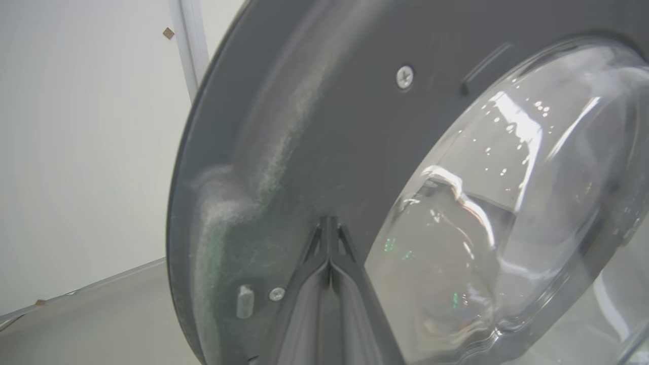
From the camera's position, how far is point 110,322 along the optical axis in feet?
1.853

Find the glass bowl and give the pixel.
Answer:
[507,203]

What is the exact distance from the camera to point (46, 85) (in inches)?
16.12
